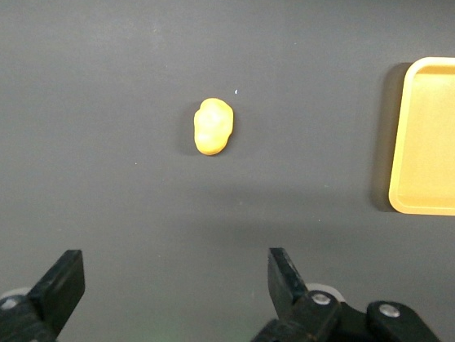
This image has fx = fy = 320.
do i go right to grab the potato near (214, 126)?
yes
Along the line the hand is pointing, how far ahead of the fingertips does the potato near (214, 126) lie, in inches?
About 13.8 inches along the axis.
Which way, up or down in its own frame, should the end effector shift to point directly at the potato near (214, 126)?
The gripper should go up.
